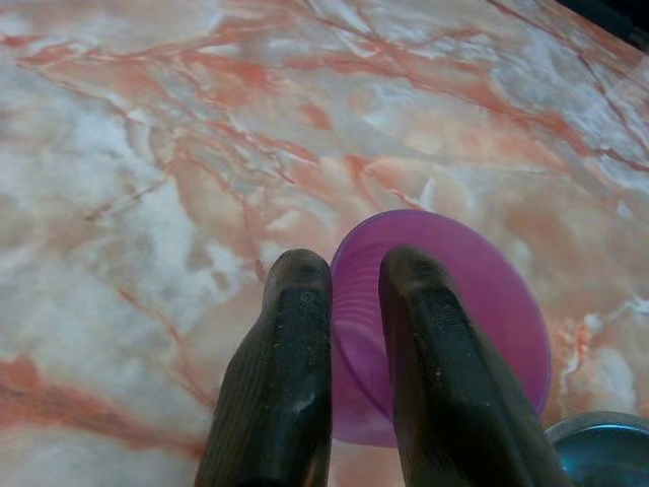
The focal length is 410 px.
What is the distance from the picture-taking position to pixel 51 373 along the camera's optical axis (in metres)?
0.153

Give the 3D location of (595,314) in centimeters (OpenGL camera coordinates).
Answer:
(17.9, -4.8, -26.9)

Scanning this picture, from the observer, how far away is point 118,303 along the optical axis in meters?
0.174

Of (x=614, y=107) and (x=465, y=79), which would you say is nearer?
(x=465, y=79)

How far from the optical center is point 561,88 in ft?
1.476

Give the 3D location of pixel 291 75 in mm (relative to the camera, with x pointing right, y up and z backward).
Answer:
(-26, 122, -301)

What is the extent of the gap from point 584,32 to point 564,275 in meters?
0.494

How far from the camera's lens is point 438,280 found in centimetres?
8.0

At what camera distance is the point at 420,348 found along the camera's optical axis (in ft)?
0.210

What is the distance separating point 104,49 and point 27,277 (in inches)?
6.35

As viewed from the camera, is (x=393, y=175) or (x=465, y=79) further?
(x=465, y=79)

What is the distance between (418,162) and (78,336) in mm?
231

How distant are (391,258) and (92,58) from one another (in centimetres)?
24.6

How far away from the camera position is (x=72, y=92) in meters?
0.229

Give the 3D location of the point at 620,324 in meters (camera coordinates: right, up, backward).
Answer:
(0.197, -0.056, -0.272)

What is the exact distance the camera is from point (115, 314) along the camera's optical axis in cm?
17.2

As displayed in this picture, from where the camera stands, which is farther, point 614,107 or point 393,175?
point 614,107

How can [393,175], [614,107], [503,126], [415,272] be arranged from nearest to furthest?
[415,272], [393,175], [503,126], [614,107]

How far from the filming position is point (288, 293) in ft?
0.248

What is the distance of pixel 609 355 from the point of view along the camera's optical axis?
0.253 meters

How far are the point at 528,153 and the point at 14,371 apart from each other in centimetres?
37.3

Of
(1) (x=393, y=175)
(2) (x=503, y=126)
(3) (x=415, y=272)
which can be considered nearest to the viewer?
(3) (x=415, y=272)

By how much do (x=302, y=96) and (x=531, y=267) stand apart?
0.197 m
